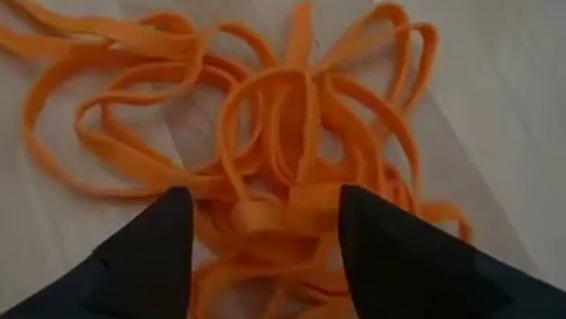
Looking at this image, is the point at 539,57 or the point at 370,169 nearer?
the point at 370,169

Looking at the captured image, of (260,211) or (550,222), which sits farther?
(550,222)

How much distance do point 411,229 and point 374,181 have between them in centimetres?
5.9

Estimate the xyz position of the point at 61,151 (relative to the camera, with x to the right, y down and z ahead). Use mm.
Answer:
(-61, -2, 136)

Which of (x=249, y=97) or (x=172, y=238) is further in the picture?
(x=249, y=97)

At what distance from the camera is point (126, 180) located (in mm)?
138

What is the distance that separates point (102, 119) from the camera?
0.14 meters

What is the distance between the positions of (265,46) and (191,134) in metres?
0.04

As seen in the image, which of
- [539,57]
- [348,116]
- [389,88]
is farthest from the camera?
[539,57]

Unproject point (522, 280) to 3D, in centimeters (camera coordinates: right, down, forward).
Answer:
(3.1, 1.5, 7.2)

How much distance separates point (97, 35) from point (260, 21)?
54 millimetres

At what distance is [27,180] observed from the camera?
131mm

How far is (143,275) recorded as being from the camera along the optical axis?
67mm

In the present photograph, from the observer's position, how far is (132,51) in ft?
0.48

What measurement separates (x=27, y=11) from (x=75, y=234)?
0.07 m

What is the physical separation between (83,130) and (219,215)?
0.04 metres

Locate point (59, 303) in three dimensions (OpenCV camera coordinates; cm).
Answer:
(-2.6, 1.7, 5.8)

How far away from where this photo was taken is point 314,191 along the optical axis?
0.448 feet

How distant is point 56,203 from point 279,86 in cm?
7.0

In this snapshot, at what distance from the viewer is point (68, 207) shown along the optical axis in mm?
132

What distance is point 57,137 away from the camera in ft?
0.45

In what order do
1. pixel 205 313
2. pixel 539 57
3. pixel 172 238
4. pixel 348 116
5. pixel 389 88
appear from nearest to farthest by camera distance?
pixel 172 238
pixel 205 313
pixel 348 116
pixel 389 88
pixel 539 57

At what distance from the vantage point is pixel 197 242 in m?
0.14
